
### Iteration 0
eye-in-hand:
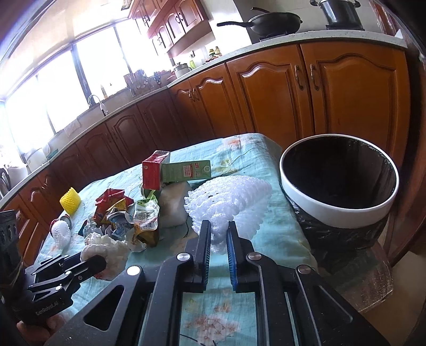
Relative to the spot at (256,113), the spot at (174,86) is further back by 1.5ft.

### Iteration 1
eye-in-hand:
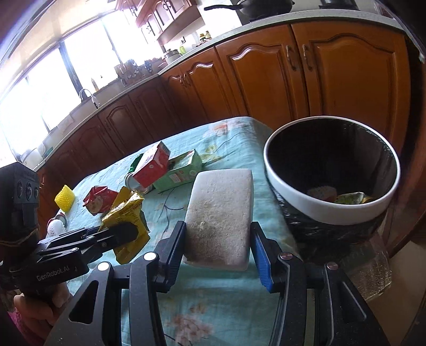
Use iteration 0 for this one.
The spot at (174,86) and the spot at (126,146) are 2.4ft apart.
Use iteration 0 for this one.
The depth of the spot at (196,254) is 0.3ft.

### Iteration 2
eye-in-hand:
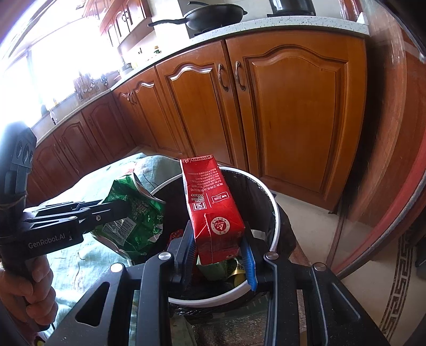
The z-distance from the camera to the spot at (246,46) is 1.2ft.
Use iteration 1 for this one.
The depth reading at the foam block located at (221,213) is 0.3ft.
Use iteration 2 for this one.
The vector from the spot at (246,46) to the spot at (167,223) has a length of 1.8ft.
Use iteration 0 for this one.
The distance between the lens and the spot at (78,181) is 3.8ft.
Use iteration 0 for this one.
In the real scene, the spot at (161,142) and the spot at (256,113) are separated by 3.4ft, point to point.
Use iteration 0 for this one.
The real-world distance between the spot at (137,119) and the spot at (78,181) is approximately 2.8ft.
